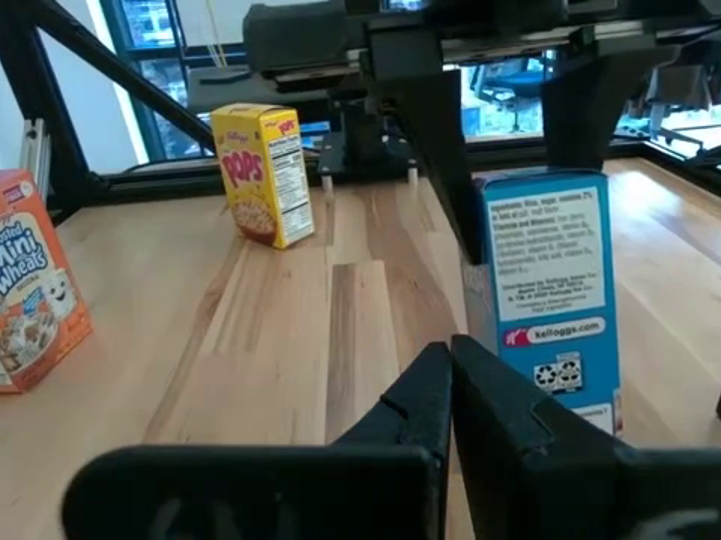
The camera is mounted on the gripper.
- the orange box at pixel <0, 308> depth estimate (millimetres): 282
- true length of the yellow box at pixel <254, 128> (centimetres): 12.8
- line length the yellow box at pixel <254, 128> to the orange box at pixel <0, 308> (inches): 8.7
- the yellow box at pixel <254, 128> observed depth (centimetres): 41.1
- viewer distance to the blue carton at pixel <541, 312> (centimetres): 17.0
